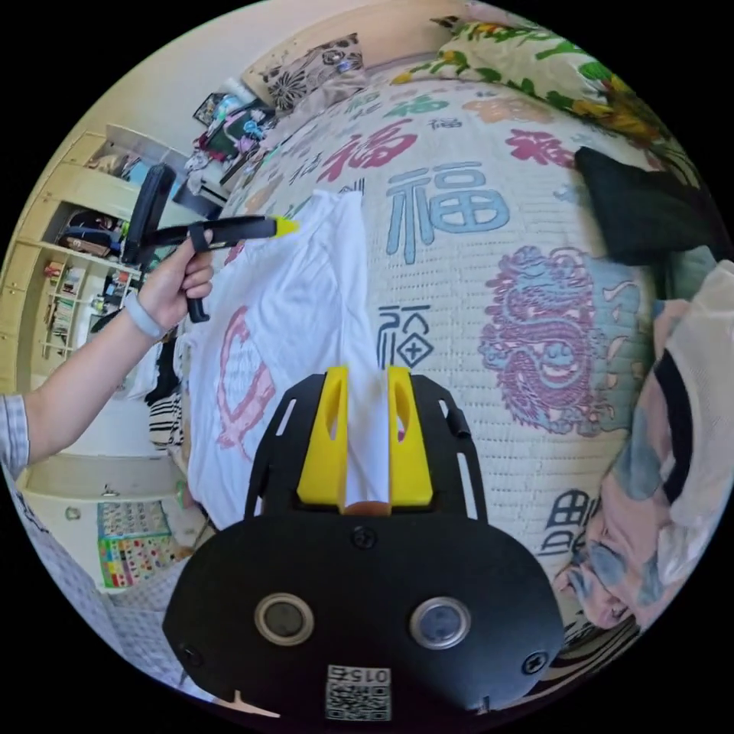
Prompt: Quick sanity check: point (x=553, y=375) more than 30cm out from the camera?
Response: No.

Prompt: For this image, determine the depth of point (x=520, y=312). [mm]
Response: Around 137mm.

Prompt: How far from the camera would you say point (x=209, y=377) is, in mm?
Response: Around 387mm.

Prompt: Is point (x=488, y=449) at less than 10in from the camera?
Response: Yes.

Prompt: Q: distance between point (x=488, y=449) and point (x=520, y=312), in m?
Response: Around 0.105m.

